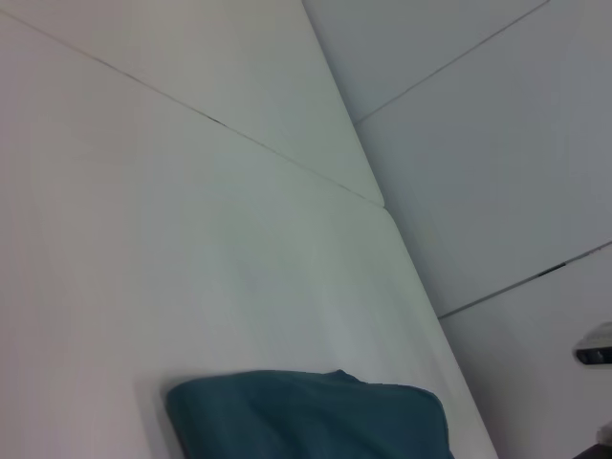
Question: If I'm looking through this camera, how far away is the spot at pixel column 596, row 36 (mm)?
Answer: Approximately 883 mm.

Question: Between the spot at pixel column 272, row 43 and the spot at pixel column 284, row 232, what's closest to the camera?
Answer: The spot at pixel column 284, row 232.

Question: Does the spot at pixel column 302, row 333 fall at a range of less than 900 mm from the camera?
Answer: Yes.

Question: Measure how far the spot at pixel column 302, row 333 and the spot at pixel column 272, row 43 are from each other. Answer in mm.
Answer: Approximately 513 mm.

